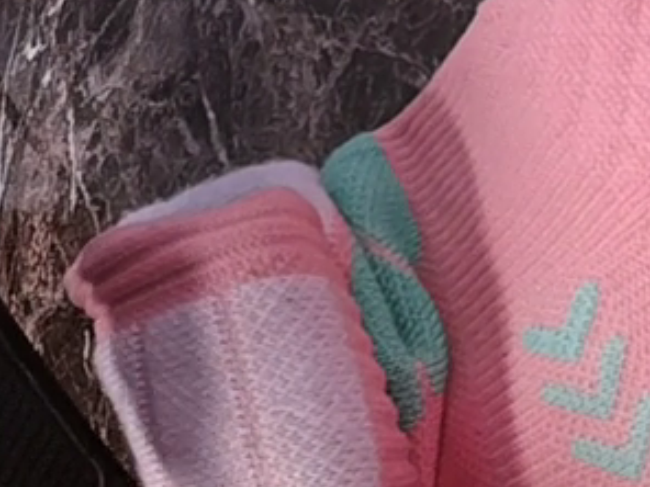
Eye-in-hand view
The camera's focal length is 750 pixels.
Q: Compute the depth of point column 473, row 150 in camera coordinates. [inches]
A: 4.5 inches
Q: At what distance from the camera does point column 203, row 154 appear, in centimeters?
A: 18.7 centimeters
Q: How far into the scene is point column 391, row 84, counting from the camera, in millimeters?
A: 143 millimeters
